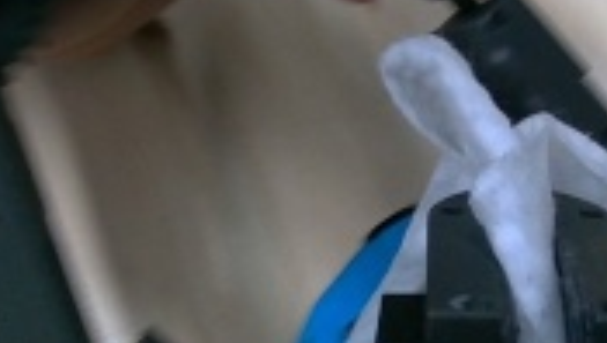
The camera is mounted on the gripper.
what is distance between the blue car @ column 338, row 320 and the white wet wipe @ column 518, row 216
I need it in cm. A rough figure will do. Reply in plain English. In the real scene, the blue car @ column 338, row 320 and the white wet wipe @ column 518, row 216 are separated by 3 centimetres, point to point.
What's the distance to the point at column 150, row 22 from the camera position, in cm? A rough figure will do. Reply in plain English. From where the picture was taken, the point at column 150, row 22 is about 20 centimetres away.
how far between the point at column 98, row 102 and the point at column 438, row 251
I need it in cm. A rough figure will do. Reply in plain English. The point at column 438, row 251 lies at a distance from the point at column 98, row 102 of about 13 centimetres.
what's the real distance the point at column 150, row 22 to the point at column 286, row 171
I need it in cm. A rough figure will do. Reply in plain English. Taking depth into account, the point at column 150, row 22 and the point at column 286, row 171 are 6 centimetres apart.
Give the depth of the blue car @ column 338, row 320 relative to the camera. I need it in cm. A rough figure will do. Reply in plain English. The camera sees the blue car @ column 338, row 320 at a depth of 11 centimetres.
